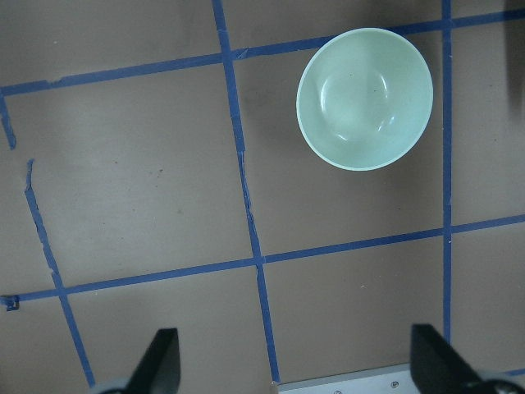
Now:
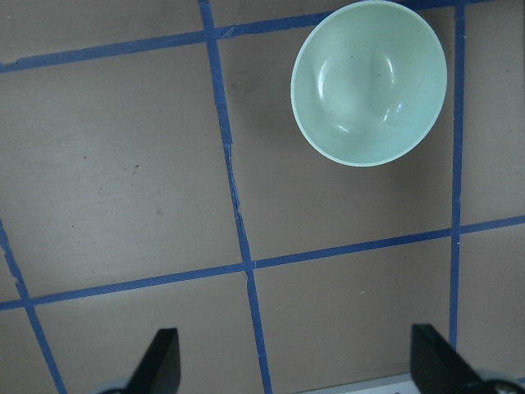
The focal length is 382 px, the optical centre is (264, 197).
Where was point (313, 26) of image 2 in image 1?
[317, 49]
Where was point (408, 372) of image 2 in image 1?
[407, 364]
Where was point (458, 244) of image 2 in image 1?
[449, 242]
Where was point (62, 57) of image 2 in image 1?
[100, 76]
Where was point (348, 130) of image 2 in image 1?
[347, 139]
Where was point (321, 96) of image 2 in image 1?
[324, 109]
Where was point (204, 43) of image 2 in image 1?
[221, 63]
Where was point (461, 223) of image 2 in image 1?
[452, 223]
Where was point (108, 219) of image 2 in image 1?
[135, 217]
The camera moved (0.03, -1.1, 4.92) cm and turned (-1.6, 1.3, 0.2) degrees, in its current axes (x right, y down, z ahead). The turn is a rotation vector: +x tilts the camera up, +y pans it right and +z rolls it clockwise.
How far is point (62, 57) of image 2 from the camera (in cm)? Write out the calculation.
In image 1: (100, 76)
Lens distortion: small
With the camera's turn undone = (100, 76) rotated by (1.6, -1.3, -0.2) degrees = (88, 63)
Disparity in x = 88 - 62 = 26 px
Pixels from centre = 88 - 264 = -176 px
Depth = (focal length * move right - pixels from centre * move ahead) / disparity = (382 * 0.03 - (-176) * 4.92) / 26 = (11.46 - (-865.92)) / 26 = 877.38 / 26 = 33.7 cm
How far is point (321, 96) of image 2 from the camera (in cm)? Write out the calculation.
In image 1: (324, 109)
Lens distortion: small
With the camera's turn undone = (324, 109) rotated by (1.6, -1.3, -0.2) degrees = (315, 98)
Disparity in x = 315 - 321 = -6 px, too small to triangulate
Depth by eye ≈ 37.1 cm
